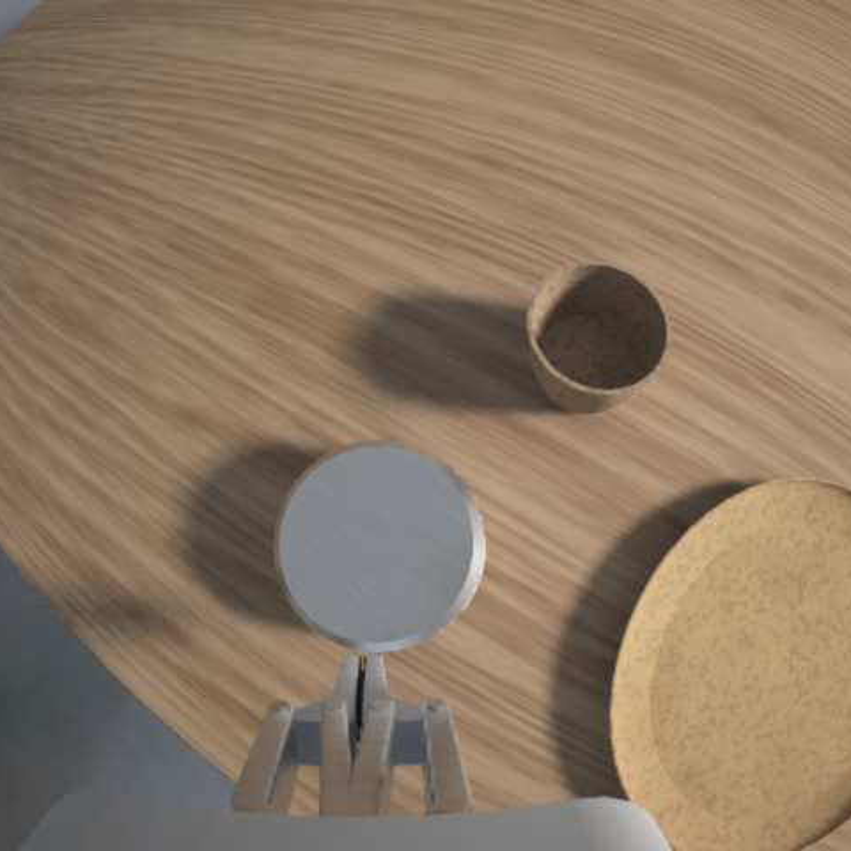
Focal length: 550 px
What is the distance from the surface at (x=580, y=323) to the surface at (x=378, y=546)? 140 mm
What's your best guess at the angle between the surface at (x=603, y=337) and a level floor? 0°
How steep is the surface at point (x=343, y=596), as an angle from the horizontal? 0°
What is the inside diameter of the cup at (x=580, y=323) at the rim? 56 mm
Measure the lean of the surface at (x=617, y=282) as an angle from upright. 4°
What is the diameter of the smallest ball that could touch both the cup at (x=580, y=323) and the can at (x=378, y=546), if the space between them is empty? 52 mm
